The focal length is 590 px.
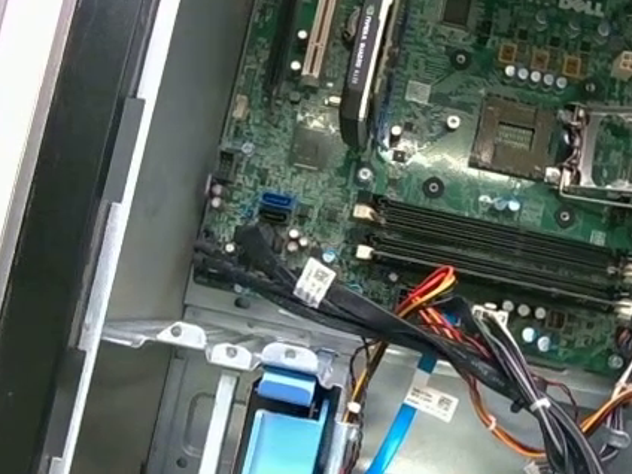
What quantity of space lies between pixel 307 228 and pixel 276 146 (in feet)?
0.16

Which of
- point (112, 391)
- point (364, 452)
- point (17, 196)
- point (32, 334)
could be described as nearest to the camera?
point (32, 334)

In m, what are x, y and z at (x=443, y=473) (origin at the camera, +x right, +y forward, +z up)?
(0.073, 0.325, -0.135)

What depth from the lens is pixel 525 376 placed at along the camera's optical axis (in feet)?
0.83

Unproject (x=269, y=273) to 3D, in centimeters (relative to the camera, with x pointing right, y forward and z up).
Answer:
(-2.1, 26.9, -1.7)

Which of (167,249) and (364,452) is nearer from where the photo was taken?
(167,249)

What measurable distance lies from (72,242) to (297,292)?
10.6 centimetres

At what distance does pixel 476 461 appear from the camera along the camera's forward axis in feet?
1.06

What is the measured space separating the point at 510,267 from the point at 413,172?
2.95 inches

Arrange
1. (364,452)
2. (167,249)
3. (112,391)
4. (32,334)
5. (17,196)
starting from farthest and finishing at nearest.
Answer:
(17,196) > (364,452) > (167,249) > (112,391) > (32,334)

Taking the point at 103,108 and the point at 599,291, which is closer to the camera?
the point at 103,108

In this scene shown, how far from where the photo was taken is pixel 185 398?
33.6 centimetres

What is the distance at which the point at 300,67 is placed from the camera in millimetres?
332

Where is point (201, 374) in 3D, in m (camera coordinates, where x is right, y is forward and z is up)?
(-0.064, 0.338, -0.079)

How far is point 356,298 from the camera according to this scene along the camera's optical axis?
0.25 meters

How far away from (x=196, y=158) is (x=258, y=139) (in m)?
0.05

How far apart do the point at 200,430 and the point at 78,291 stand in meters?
0.18

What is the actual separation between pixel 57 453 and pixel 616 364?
274 mm

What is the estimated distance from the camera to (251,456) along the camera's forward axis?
179 millimetres

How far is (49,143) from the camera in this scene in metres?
0.18

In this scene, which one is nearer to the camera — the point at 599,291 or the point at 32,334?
the point at 32,334

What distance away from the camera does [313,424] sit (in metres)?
0.18

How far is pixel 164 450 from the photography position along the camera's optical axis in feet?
1.09
